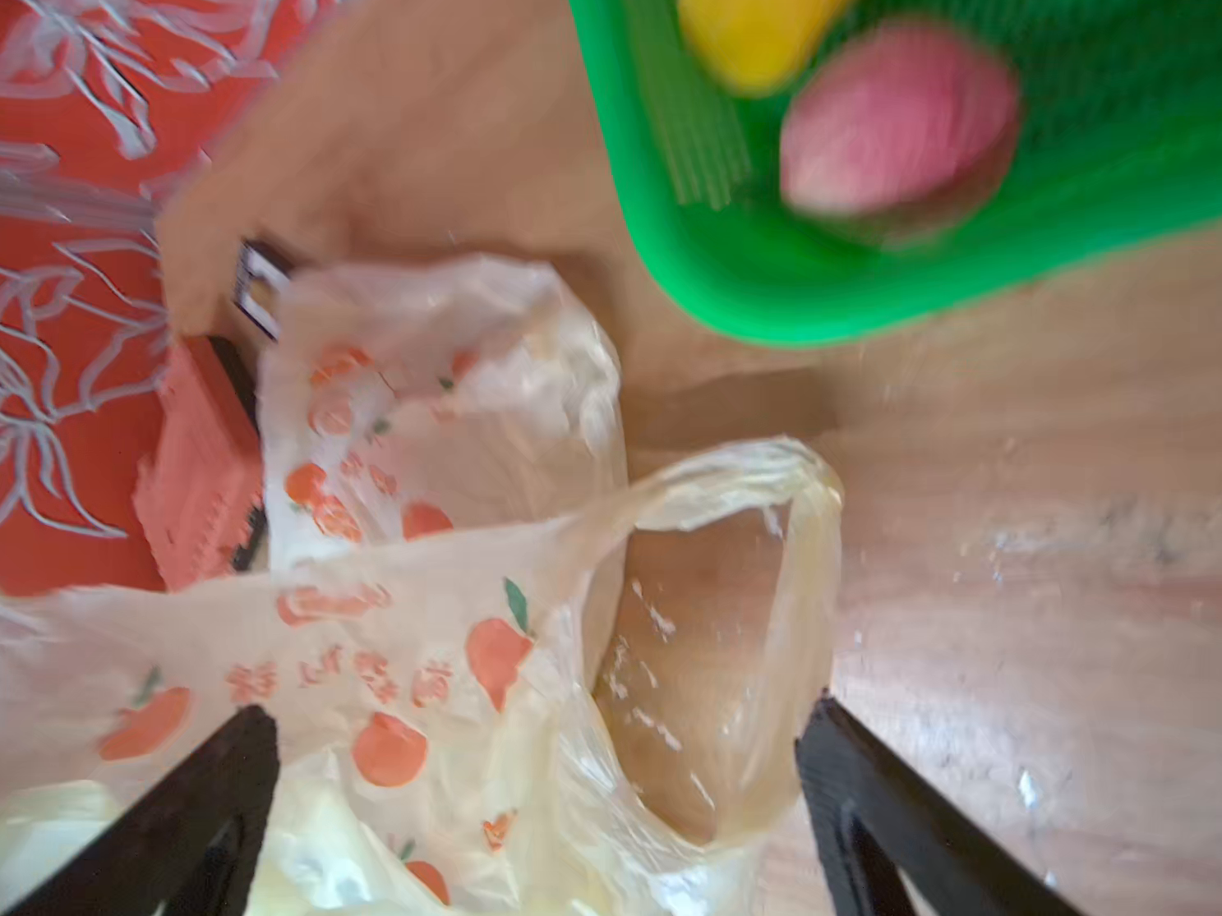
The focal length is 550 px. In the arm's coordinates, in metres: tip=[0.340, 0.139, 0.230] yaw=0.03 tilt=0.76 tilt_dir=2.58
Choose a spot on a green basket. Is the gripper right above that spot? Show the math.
Green basket: at (1175, 46)
Where the gripper would land: (822, 513)
Error right in the picture ≈ 0.100 m
Error up in the picture ≈ 0.162 m
Picture right, in the arm's axes = (cos(yaw), sin(yaw)) = (cos(0.03), sin(0.03)) = (1.000, 0.030)
Picture up, in the arm's axes = (-sin(yaw), cos(yaw)) = (-0.030, 1.000)
Move = error right × picture right + error up × picture up = 0.100 × (1.000, 0.030) + 0.162 × (-0.030, 1.000) = (0.095, 0.165) m
Target = tip + move = (0.340, 0.139) + (0.095, 0.165) = (0.435, 0.304) m
Length of the move = √(0.095² + 0.165²) = 0.190 m
Lined up (within 0.02 m)? 0.190 ≥ 0.02, so no
